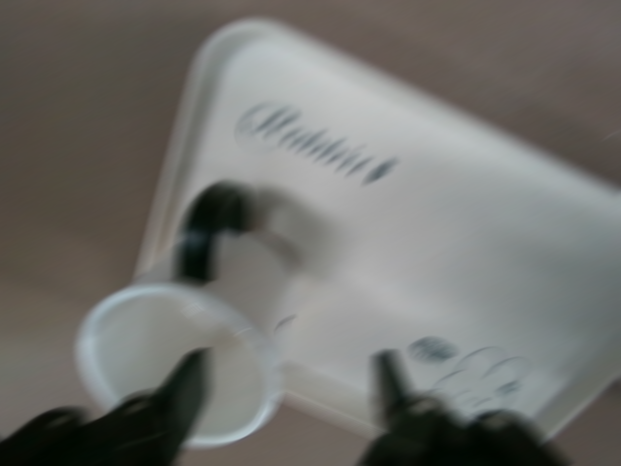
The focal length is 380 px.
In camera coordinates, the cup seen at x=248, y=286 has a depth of 0.183m.
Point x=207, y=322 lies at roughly 0.262m from the camera.
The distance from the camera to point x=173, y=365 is 0.222m.
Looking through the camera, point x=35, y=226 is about 0.257m away.
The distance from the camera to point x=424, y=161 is 0.208m.
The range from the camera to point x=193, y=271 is 0.167m.
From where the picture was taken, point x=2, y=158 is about 0.240m away.
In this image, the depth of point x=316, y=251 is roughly 0.238m.
